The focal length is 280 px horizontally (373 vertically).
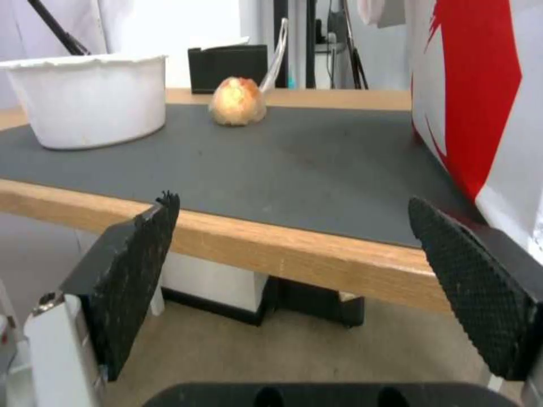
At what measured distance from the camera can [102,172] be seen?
0.36 metres

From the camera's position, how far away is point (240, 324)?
120.4cm

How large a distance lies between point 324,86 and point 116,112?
1.68m

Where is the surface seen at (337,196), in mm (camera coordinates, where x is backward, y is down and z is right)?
(-283, -4, 67)

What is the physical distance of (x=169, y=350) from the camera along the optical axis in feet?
3.74

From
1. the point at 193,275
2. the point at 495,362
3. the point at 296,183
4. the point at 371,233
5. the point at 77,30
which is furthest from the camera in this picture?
the point at 193,275

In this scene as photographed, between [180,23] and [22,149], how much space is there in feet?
1.98

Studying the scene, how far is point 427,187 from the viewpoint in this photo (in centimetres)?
28.7

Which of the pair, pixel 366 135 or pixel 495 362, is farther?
pixel 366 135

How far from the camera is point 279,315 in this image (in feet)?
4.02

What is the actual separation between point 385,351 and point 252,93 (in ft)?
3.11

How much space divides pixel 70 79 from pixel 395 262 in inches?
16.74

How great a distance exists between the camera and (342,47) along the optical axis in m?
2.56

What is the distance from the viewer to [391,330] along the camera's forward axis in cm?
113.1

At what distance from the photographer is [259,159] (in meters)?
0.36

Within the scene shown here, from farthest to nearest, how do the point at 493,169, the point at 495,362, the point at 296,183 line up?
the point at 296,183 → the point at 493,169 → the point at 495,362

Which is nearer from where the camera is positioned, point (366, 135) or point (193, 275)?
point (366, 135)

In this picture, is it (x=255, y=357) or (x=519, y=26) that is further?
(x=255, y=357)

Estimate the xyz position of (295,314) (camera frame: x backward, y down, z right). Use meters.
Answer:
(-1.225, 0.373, 0.103)

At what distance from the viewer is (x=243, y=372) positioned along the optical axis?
1039mm

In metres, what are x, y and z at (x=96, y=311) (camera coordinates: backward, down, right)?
(-0.071, 0.021, -0.046)

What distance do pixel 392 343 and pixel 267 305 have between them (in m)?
0.53

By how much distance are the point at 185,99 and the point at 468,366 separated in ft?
3.91
